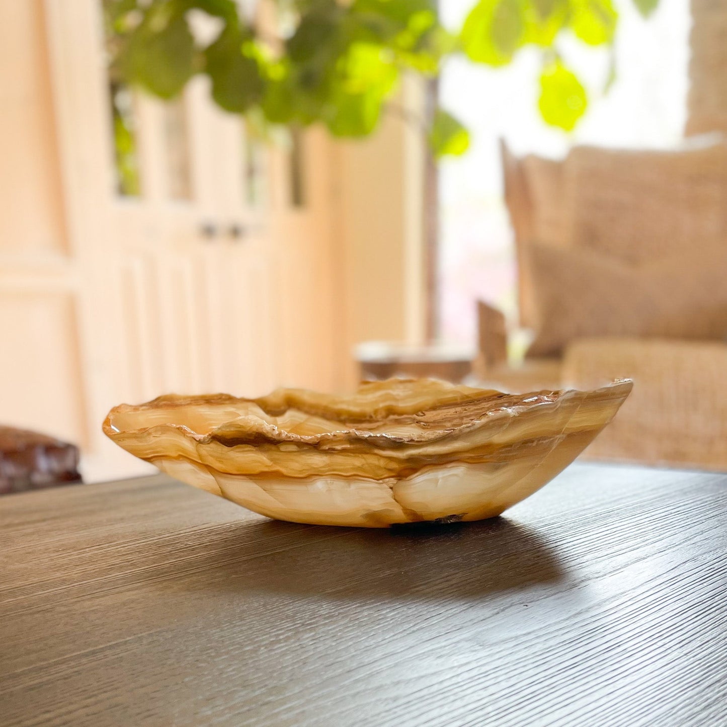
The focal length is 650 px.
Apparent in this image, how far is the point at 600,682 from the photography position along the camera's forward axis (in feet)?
0.84

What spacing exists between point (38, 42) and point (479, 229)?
1.87 metres

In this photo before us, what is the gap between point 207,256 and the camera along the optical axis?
2.47 metres

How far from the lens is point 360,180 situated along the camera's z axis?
3.00 meters

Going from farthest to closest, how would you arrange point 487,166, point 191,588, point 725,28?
point 487,166 → point 725,28 → point 191,588

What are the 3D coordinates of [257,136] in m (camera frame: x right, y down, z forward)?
(-0.33, -0.71, 2.01)

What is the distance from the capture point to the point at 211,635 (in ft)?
0.99

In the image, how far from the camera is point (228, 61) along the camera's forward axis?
1469mm

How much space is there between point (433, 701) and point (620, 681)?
77 mm

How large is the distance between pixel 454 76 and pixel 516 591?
9.41ft

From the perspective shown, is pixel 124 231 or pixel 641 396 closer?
pixel 641 396

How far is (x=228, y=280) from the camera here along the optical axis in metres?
2.56

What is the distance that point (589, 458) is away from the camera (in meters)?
1.21

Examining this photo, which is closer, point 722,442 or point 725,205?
point 722,442

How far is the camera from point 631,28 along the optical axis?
7.82ft

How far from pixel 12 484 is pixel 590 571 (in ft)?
2.12

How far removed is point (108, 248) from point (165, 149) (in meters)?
0.49

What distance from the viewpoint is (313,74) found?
1.51 m

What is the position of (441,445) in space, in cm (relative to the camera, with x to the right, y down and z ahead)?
(5, 5, 37)

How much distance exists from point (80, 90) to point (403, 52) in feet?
3.24

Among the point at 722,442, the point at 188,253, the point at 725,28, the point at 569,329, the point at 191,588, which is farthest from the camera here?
the point at 188,253

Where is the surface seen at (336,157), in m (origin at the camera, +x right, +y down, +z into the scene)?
(-0.13, -0.98, 3.07)

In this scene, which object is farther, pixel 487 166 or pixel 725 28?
pixel 487 166
